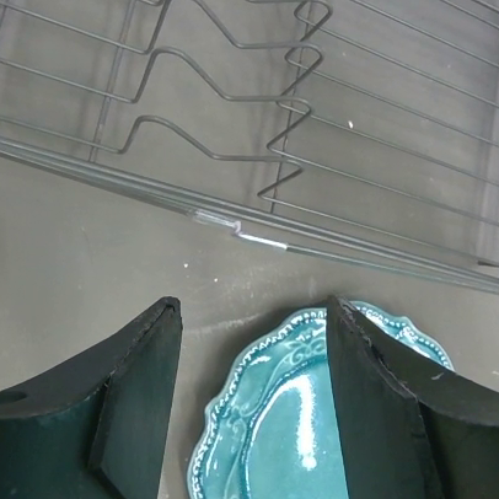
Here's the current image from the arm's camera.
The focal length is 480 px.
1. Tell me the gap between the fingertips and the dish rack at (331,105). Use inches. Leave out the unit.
9.1
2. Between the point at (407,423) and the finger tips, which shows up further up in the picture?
the finger tips
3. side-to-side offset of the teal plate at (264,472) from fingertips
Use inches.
right: 0.4
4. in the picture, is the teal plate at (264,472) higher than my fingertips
no
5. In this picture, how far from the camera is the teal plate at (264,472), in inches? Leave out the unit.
11.8
